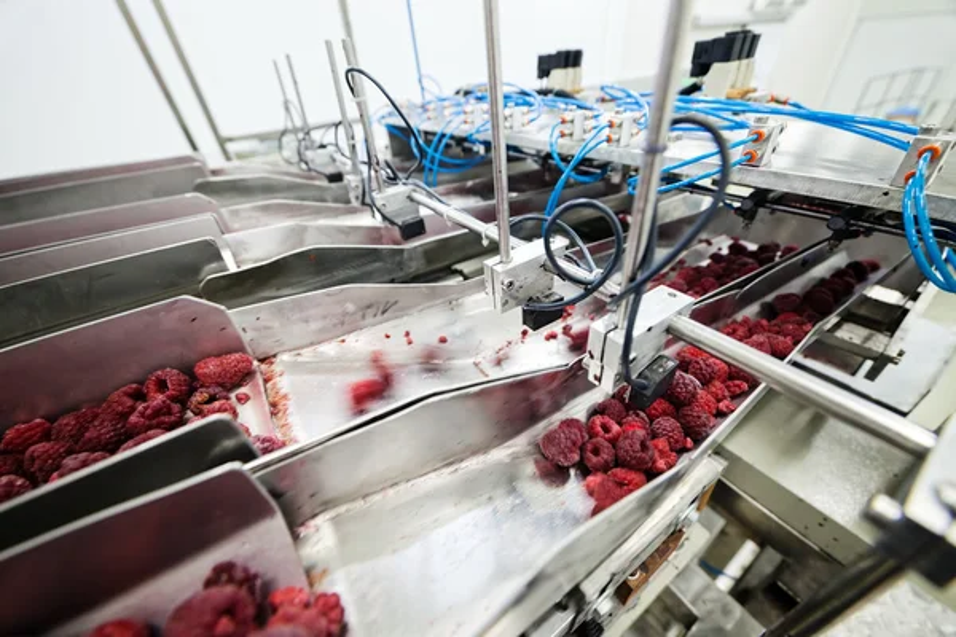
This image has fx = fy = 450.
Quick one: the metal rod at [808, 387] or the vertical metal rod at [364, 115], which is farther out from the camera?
vertical metal rod
